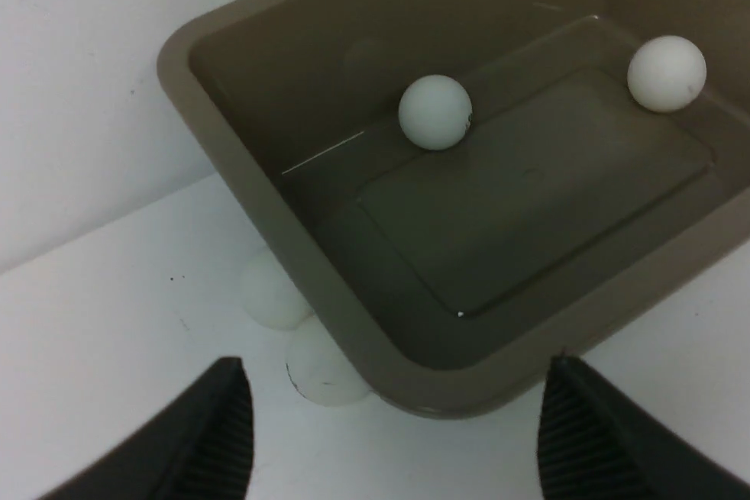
1. Jaw opening for the stray white ball located at (667, 69)? Answer in a sentence.
The stray white ball located at (667, 69) has a width of 40 mm.
